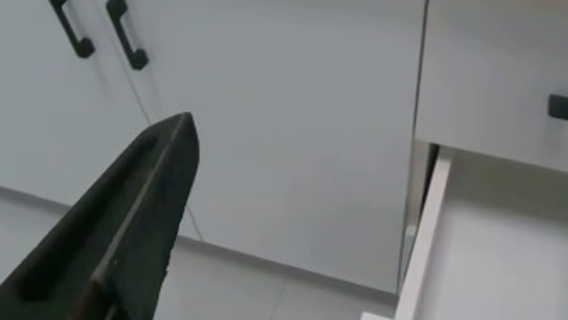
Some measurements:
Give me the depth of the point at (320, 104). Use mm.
Approximately 667 mm.

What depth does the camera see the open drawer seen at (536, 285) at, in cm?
Approximately 70.3 cm.

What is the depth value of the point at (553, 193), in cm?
Approximately 78.3 cm.

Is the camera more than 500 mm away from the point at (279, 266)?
Yes.

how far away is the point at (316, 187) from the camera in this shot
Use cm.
Approximately 81.3 cm.

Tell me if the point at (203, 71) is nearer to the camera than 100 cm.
Yes.

